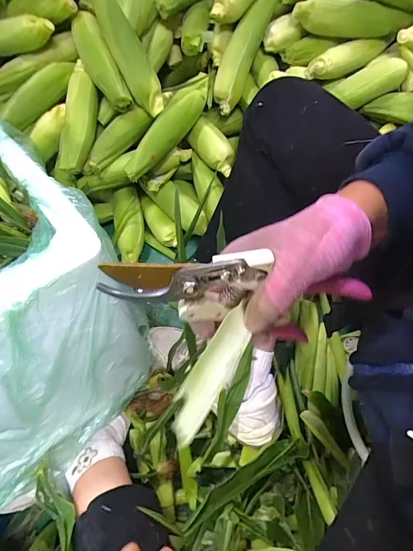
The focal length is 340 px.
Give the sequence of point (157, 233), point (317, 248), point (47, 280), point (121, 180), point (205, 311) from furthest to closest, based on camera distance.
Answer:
point (157, 233), point (121, 180), point (47, 280), point (205, 311), point (317, 248)

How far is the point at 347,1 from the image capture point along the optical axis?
1.773ft

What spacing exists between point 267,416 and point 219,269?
37.1cm

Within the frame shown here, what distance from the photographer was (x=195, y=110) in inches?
24.94

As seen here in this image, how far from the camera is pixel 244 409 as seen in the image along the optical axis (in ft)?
1.70

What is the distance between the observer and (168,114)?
62.4cm

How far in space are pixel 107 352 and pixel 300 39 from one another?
2.059ft

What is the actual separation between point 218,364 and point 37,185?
29.4 cm

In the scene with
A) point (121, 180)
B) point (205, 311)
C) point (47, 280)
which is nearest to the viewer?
point (205, 311)

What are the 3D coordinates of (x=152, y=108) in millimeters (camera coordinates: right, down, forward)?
(-98, -306, 612)

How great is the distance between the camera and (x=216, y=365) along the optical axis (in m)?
0.21

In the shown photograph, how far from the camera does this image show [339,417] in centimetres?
57.8

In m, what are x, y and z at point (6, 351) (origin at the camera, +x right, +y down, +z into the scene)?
(-0.176, 0.067, 0.296)

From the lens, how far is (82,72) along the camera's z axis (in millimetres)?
613

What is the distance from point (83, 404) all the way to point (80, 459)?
100 millimetres

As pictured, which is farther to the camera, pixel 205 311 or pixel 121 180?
pixel 121 180

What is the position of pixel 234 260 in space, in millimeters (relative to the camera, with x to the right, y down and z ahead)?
(19, -11, 232)

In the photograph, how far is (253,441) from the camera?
53.9 centimetres

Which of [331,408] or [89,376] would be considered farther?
[331,408]

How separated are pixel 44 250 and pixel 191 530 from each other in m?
0.38

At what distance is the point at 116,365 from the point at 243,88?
536mm

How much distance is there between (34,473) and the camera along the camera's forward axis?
452 mm

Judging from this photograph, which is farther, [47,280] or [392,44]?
[392,44]
